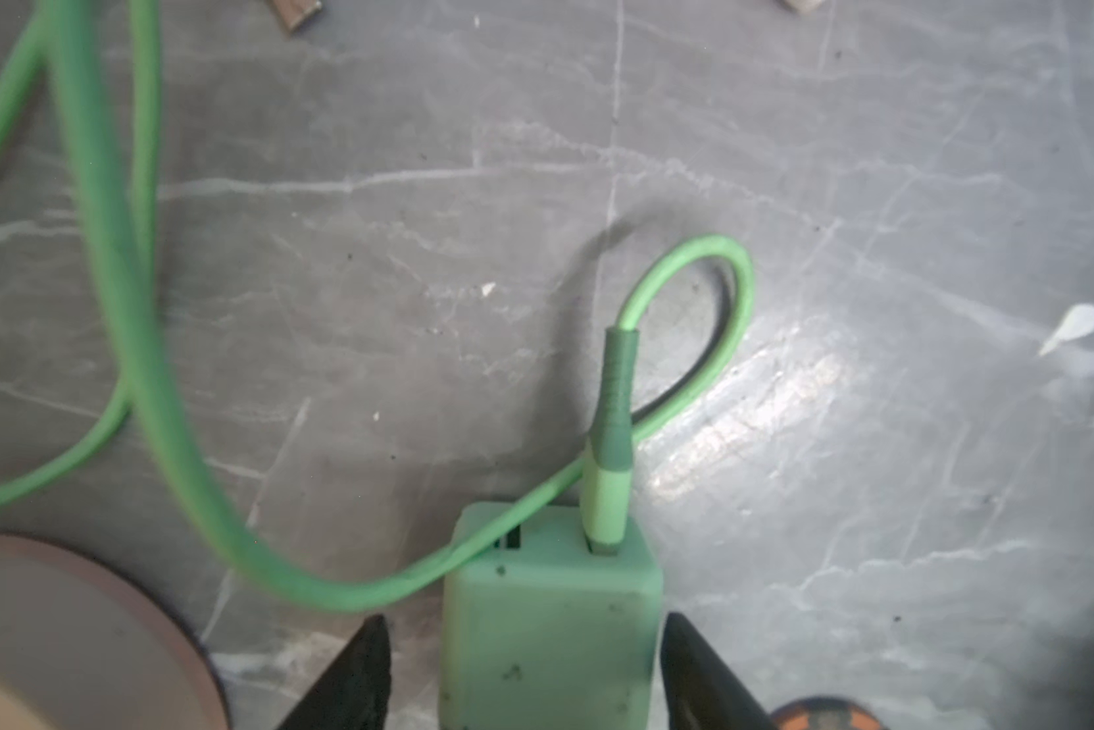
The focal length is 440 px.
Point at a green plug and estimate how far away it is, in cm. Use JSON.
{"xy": [610, 448], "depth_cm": 7.9}
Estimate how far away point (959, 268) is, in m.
0.094
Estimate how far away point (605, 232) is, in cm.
9.2
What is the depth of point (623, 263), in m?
0.093
